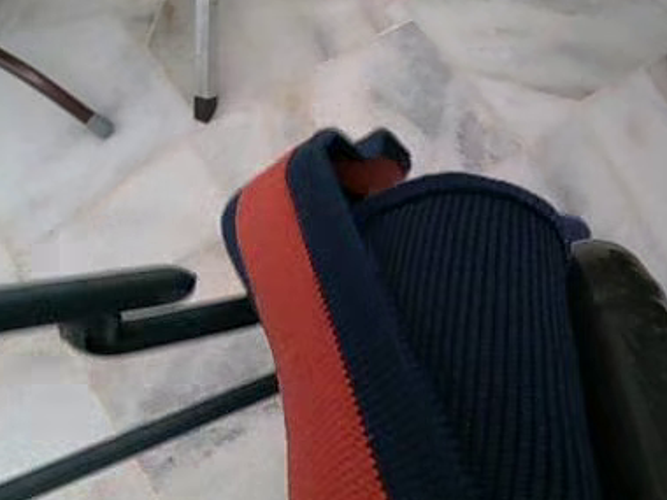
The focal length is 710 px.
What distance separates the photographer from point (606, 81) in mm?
886

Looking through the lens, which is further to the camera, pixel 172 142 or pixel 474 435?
pixel 172 142

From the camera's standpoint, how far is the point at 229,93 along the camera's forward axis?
939mm

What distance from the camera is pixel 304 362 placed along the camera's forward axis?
69 mm

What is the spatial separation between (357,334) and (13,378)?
2.775 feet

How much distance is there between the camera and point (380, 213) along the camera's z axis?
78 millimetres

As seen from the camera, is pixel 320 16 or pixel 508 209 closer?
pixel 508 209

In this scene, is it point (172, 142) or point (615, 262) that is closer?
point (615, 262)

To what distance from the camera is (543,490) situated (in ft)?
0.184

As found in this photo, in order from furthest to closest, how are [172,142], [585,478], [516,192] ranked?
[172,142] > [516,192] > [585,478]

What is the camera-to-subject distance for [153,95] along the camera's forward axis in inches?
37.43

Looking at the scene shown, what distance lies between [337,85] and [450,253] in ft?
2.883

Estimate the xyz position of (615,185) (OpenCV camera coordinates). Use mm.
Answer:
(338, -78, 823)

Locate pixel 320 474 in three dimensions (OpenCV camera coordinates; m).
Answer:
(-0.001, 0.020, 0.062)

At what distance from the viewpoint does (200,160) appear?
90.3cm

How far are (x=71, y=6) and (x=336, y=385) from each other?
42.34 inches

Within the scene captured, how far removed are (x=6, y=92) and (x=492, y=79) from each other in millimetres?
621

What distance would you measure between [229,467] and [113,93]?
19.75 inches

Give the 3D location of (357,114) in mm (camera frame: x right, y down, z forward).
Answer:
(32, -167, 904)

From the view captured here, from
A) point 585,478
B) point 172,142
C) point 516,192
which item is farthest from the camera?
point 172,142

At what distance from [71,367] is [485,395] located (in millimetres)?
824

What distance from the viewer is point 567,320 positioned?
73mm

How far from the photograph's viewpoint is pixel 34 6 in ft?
3.385
